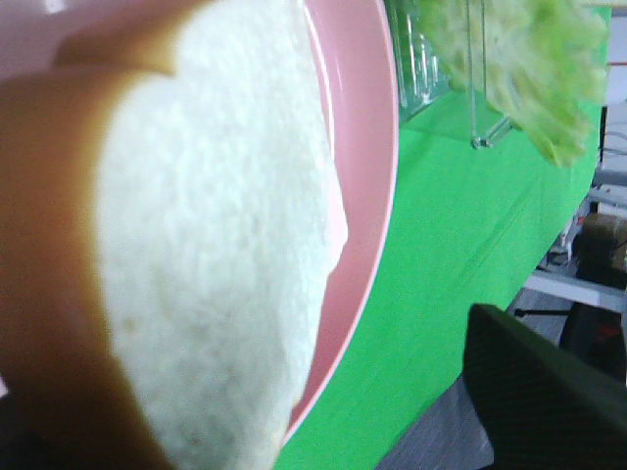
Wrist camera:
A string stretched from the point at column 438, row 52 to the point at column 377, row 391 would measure 7.6 inches.
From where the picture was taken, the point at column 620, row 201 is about 137.3 inches away.
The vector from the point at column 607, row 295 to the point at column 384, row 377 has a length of 66.4 inches.
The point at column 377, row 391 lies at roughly 11.5 inches from the camera.
